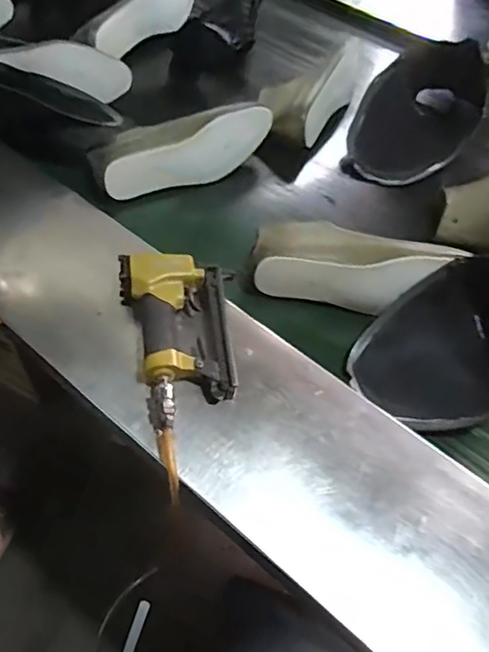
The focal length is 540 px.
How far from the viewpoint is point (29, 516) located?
117.3cm

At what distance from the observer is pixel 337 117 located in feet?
3.312

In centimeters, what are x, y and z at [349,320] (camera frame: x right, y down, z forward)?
(13.5, -0.2, 74.1)

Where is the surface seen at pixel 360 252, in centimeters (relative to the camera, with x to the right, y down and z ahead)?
(14.4, -8.8, 73.1)

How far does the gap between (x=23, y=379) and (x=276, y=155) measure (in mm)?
758

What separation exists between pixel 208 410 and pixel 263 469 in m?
0.090

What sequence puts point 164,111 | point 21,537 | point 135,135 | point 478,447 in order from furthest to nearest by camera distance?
point 21,537 > point 164,111 > point 135,135 > point 478,447

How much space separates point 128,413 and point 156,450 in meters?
0.054

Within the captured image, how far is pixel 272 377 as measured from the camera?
0.633m

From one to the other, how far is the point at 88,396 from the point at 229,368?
163mm

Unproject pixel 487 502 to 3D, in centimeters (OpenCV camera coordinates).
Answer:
(24.9, 18.7, 56.8)

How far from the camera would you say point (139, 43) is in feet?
3.534

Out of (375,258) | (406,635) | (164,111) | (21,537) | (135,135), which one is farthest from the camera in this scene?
(21,537)

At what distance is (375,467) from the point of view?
576 millimetres

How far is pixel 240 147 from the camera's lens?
0.870m

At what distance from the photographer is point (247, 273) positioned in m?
0.743

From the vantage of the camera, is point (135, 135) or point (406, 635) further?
point (135, 135)

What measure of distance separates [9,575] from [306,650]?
94.2cm

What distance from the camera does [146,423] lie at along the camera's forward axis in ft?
1.897

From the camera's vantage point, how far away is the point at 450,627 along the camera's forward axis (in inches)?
19.46

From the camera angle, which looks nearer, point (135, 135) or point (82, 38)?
point (135, 135)

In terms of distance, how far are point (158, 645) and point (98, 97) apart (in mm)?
864

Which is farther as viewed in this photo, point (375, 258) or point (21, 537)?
point (21, 537)
